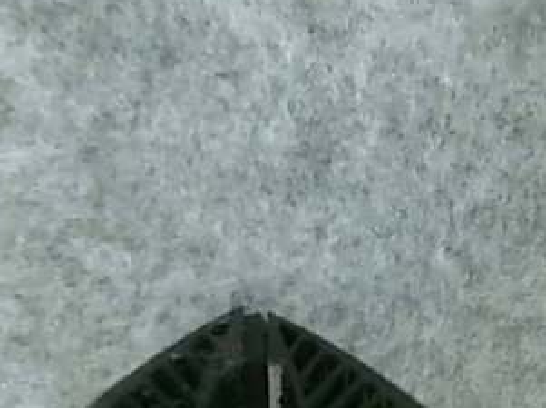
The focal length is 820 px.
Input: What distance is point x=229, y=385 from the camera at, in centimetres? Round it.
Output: 12
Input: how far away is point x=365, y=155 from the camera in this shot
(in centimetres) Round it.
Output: 14
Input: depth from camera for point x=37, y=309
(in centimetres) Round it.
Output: 13
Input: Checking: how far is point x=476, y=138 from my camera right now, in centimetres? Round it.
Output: 15
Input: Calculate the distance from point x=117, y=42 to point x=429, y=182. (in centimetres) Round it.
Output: 6
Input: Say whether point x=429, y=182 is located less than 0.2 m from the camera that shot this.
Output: yes
